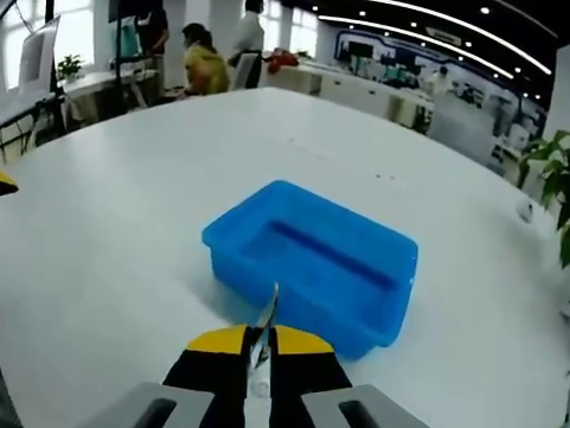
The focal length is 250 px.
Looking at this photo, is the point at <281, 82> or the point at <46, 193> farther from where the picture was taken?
The point at <281, 82>.
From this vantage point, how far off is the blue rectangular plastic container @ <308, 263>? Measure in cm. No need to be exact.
25 cm.
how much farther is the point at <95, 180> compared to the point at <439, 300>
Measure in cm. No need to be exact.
8 cm.
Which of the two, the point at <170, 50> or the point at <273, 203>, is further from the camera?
The point at <170, 50>.
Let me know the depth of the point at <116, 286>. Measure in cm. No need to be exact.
19 cm.
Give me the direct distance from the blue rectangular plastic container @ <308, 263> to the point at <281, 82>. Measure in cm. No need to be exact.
297 cm.
